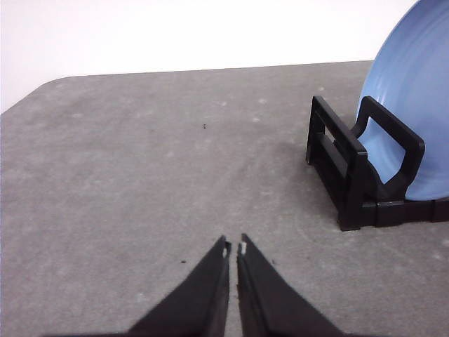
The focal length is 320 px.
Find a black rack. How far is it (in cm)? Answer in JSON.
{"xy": [365, 201], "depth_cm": 27.8}
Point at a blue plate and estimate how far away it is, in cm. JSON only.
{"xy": [407, 78], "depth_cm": 34.7}
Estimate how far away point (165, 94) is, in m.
0.59
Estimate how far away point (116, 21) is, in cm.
65.0
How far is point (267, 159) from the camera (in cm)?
38.6
